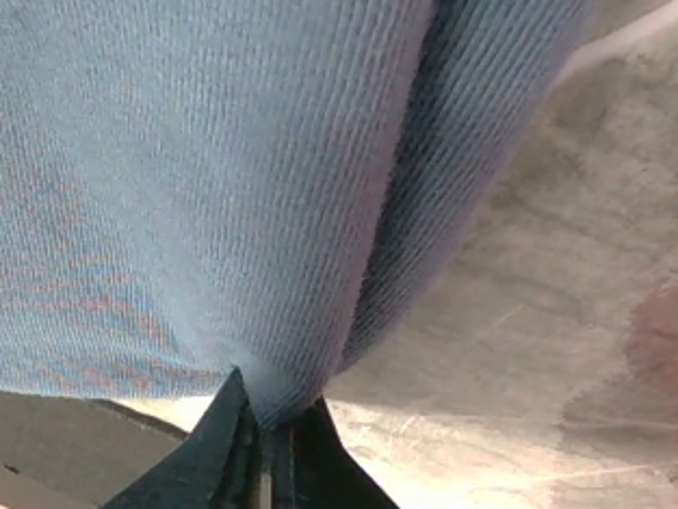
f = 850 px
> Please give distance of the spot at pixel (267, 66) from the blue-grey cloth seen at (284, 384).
0.051 m.
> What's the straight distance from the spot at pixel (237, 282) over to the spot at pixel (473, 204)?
0.029 m.
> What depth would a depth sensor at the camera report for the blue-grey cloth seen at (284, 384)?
0.115 m.
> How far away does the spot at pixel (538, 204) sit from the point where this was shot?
0.098 m.
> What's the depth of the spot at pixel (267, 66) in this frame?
0.078 m.
